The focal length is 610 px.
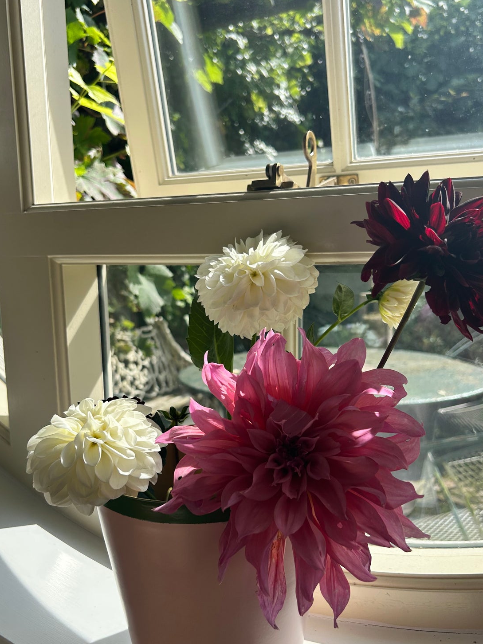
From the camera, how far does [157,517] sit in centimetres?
57

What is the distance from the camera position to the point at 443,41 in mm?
883

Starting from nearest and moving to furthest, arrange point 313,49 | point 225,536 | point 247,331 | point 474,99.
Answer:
point 225,536 < point 247,331 < point 474,99 < point 313,49

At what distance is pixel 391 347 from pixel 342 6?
2.08 ft

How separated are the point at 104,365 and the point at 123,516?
52cm

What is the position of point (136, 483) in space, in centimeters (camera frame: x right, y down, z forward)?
(-10, 15, 55)

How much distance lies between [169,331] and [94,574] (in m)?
0.86

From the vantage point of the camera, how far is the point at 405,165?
0.92m

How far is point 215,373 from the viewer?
533mm

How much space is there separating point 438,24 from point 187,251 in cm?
48

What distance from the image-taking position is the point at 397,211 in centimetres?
51

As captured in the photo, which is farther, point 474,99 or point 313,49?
point 313,49

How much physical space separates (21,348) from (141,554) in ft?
1.71

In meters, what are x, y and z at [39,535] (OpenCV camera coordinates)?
(-0.34, 0.36, 1.00)

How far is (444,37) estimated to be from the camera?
0.88 meters

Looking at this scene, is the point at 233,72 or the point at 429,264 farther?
the point at 233,72

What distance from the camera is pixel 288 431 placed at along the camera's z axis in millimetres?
456

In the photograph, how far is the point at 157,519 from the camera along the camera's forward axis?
1.86 ft

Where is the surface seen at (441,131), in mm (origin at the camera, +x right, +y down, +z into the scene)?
(286, -271, 898)

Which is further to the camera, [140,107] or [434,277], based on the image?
[140,107]

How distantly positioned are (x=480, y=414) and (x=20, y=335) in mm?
716

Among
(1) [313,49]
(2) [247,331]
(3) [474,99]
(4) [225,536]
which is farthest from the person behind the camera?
(1) [313,49]

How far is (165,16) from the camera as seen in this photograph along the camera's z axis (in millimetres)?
1150
